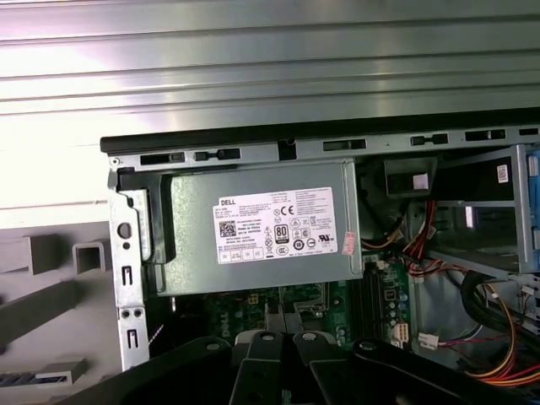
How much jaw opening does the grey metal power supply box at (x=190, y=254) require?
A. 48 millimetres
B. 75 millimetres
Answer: B. 75 millimetres
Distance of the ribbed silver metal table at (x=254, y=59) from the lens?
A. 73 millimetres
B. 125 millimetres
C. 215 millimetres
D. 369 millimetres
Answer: D. 369 millimetres
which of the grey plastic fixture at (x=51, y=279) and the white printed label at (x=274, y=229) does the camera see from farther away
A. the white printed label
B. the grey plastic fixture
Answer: B. the grey plastic fixture
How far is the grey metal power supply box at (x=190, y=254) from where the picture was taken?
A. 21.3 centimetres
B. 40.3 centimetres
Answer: A. 21.3 centimetres
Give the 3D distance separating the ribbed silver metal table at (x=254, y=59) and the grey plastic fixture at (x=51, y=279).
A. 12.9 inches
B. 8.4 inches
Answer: A. 12.9 inches
